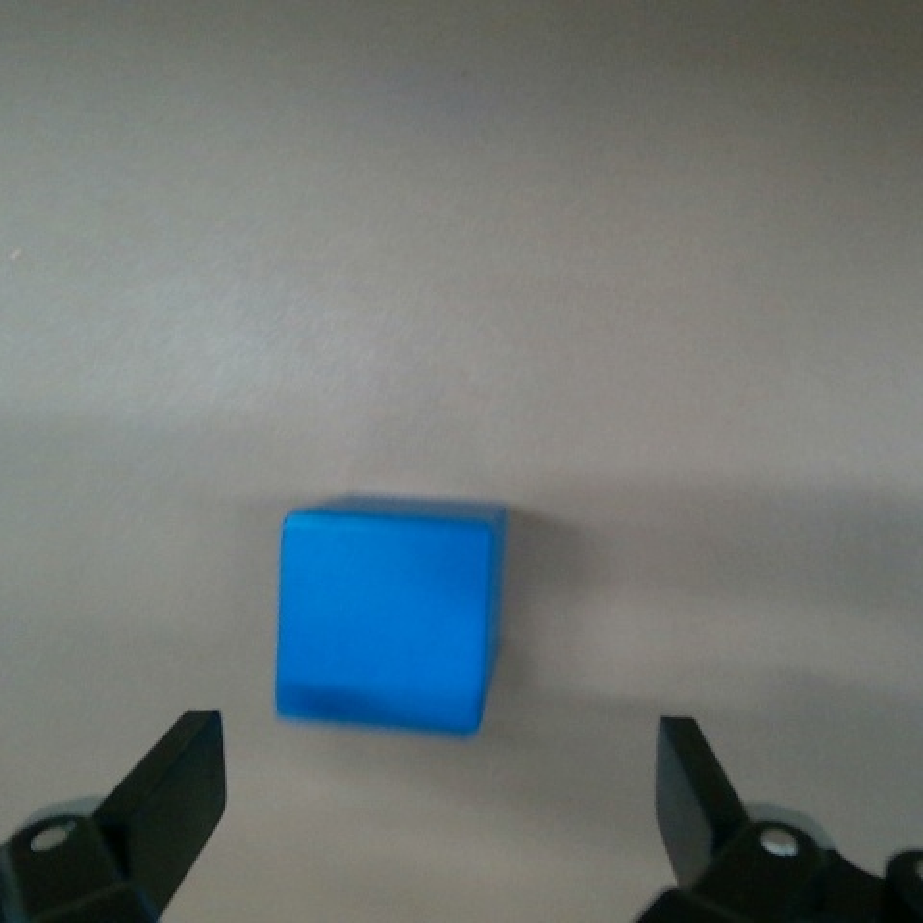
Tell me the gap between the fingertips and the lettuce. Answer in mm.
No lettuce visible.

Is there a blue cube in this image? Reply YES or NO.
YES.

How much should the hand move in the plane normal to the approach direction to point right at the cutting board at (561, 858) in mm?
No cutting board in this image.

